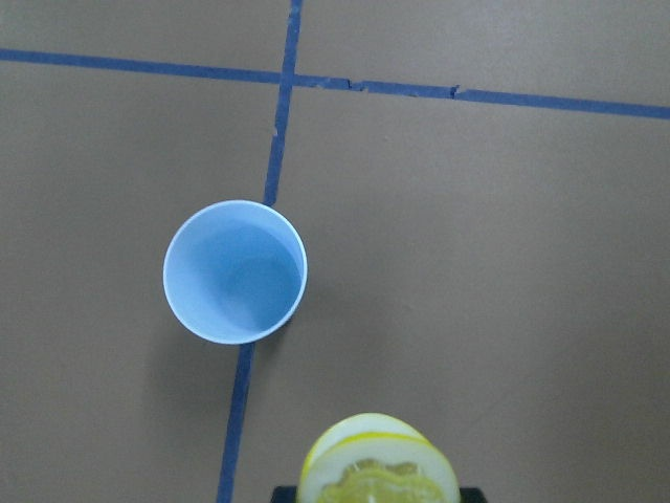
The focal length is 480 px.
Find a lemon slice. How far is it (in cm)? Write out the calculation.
Position in the image: (361, 461)
Endpoints: (307, 458), (445, 458)
Apparent size = 445 − 307 = 138 px
True size ≈ 3.9 cm
Distance = focal length × true size / apparent size = 480 × 3.9 / 138 = 13.6 cm
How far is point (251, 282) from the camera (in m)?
0.34
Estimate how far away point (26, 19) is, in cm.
38.9
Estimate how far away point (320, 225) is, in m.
0.35
